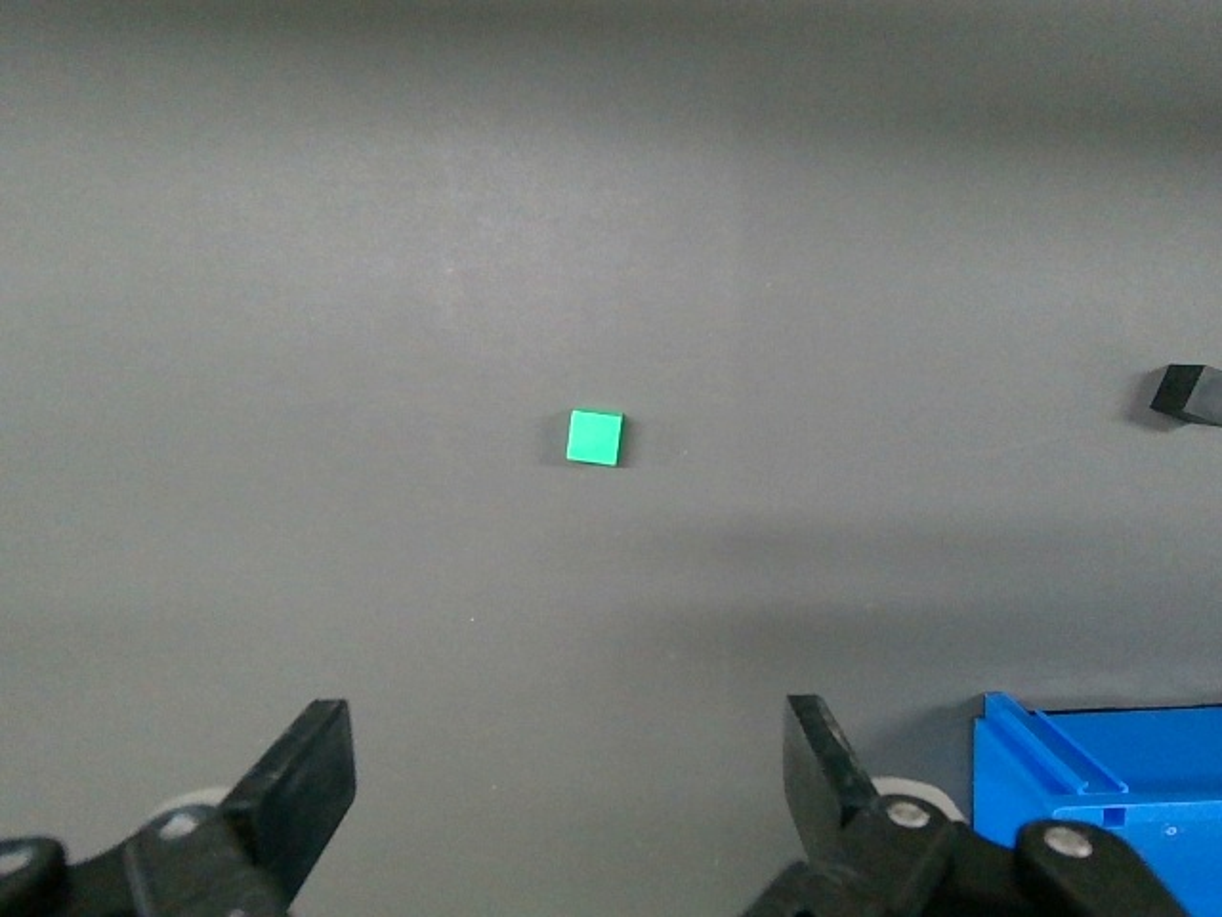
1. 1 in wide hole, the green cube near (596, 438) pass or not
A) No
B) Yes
A
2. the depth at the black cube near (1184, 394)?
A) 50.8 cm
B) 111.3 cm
A
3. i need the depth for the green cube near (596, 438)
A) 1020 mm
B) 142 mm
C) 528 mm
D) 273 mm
C
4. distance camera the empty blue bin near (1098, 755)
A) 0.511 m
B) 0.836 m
A
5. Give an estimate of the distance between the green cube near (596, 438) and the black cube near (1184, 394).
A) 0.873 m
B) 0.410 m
B
